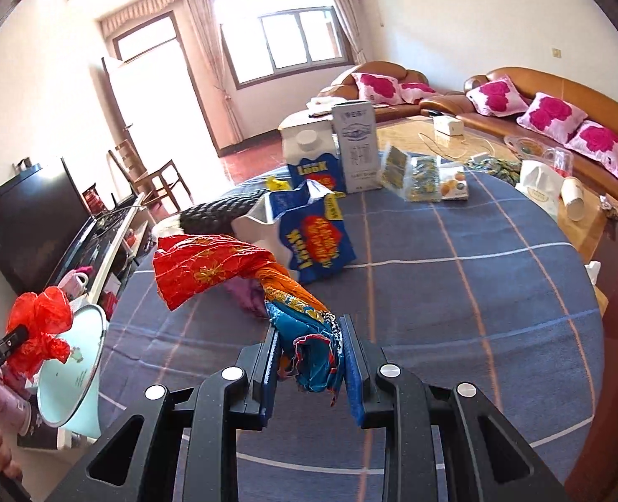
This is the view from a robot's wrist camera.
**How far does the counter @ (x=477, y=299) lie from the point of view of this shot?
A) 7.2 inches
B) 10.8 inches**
A

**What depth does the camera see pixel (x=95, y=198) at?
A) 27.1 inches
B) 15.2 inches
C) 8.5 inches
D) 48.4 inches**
D

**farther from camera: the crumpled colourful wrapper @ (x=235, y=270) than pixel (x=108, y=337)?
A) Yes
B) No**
B

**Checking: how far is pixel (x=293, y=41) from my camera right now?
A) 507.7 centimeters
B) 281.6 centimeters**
B

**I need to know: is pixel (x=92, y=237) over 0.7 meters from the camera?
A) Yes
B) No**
A

